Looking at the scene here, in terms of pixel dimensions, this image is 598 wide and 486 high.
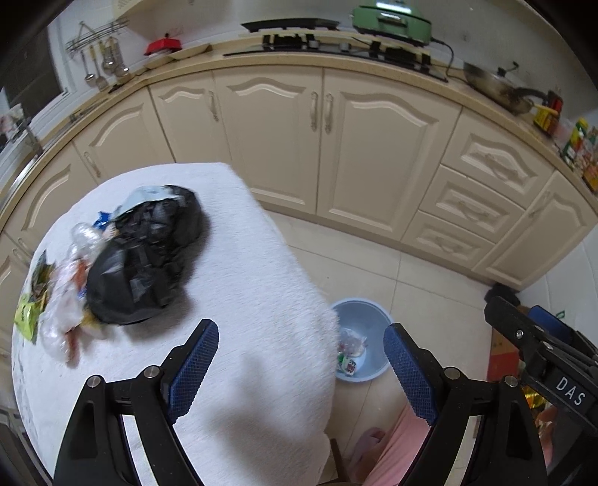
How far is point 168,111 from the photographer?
2.594 feet

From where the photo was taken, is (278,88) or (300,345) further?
(278,88)

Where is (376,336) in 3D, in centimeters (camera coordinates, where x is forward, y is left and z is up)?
(71.5, -25.6, -24.8)

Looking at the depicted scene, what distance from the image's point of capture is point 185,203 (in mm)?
189

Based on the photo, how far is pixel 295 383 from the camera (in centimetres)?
15.8

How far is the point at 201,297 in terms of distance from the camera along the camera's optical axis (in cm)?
19.4

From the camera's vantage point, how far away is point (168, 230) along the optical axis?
177 millimetres

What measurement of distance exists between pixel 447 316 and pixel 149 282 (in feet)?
3.566

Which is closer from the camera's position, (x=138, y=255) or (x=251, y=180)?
(x=138, y=255)

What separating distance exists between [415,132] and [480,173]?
0.839 feet

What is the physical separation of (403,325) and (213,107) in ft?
3.836

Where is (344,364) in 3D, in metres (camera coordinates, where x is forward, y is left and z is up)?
(0.730, -0.153, -0.351)

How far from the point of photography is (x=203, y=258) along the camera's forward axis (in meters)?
0.214

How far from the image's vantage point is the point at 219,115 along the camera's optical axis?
75.1 centimetres

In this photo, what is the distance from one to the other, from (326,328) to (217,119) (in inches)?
36.86

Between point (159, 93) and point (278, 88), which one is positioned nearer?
point (278, 88)

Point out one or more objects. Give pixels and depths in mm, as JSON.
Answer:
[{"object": "towel-covered counter", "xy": [239, 284], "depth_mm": 197}, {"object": "white cloth", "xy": [243, 374], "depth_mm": 160}, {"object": "black bag", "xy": [146, 258], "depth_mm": 155}]

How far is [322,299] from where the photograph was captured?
0.194 metres
